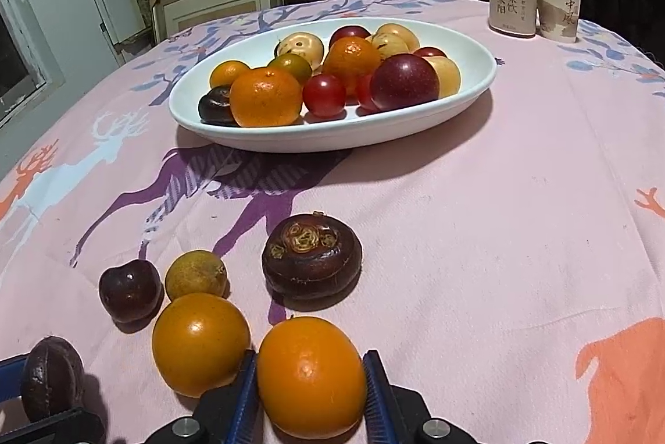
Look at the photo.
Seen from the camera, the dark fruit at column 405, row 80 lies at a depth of 6.5 in.
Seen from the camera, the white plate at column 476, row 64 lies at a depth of 8.6 in.
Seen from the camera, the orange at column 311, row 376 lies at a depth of 3.9 in.
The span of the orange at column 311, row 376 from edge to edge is 1.3 in.
